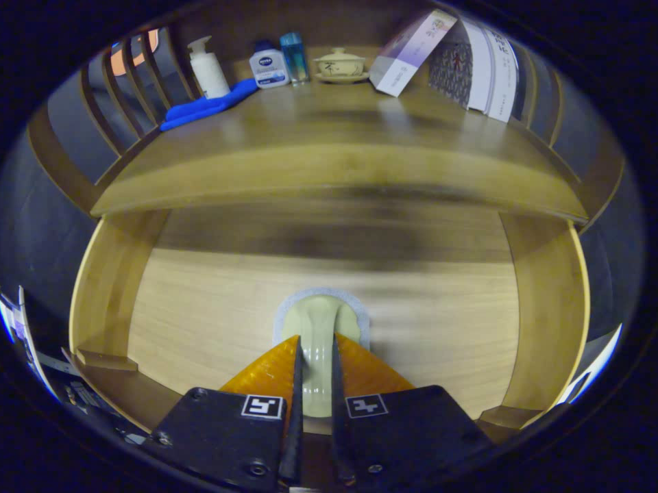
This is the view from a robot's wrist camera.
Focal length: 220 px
**Camera-to-countertop at (338, 171) range? Answer in cm.**
12.4 centimetres

**How far does the open drawer at (214, 315) lie from the point of view of this shot? Answer in cm.**
19.8 centimetres

**From where this photo was taken, how far away is the blue cloth at (208, 106)? Answer in cm.**
22.1 centimetres

**distance from camera to point (362, 272)? Answer in cm.**
21.3 centimetres

**Estimate the camera's range to point (364, 357). Answer in cm.**
10.5 centimetres

**Tell me how far into the scene point (163, 249) sits, measured from the camera. Answer in cm.**
24.5 centimetres

**How far back from the lens is point (199, 261)? Answer in cm.**
23.2 centimetres

**Estimate the camera's range to point (423, 263). Answer in cm.**
21.3 centimetres

